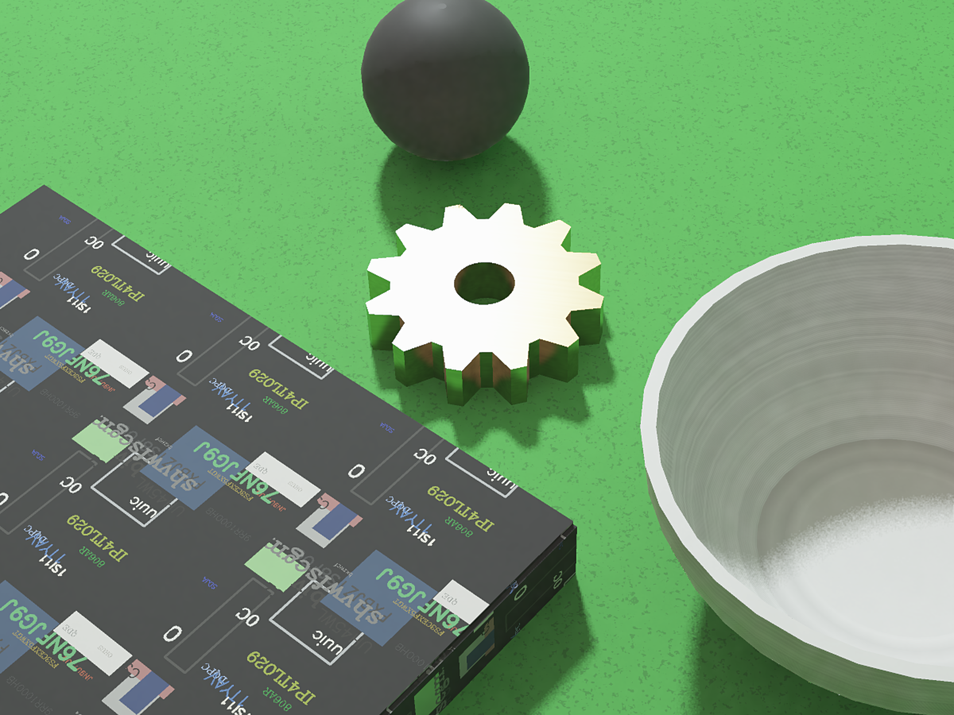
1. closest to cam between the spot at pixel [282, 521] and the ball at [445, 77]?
spot at pixel [282, 521]
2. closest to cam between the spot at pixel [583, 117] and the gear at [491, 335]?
gear at [491, 335]
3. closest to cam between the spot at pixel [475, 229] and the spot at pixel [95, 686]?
spot at pixel [95, 686]
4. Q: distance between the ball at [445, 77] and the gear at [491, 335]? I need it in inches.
3
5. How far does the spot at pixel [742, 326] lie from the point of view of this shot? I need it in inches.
15
